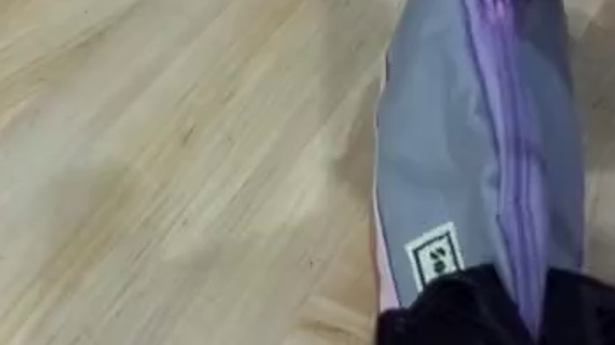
**Looking at this photo, what's the depth of the bag at (481, 143), in inches?**
about 7.8 inches

**How much larger is the depth of the point at (612, 34) than that of the point at (455, 143), in inches?**
about 5.8 inches

**Find the real distance, not the image one, between the bag at (481, 143) and the point at (254, 234). Answer in inches.**
about 5.1 inches

**So how far away from us is the point at (122, 14) in this picture, in inches?**
about 14.9 inches

**Work out how far the point at (254, 234) is from the camera's viewpoint. Answer in inches.**
about 11.6 inches

**What's the depth of the point at (182, 64) in this frame, in inches?**
about 14.0 inches

**Length of the straight line joining the point at (182, 64) and the point at (439, 120), in inches?**
about 7.3 inches

**What's the range from the camera to the point at (490, 231), in inches?**
about 7.5 inches

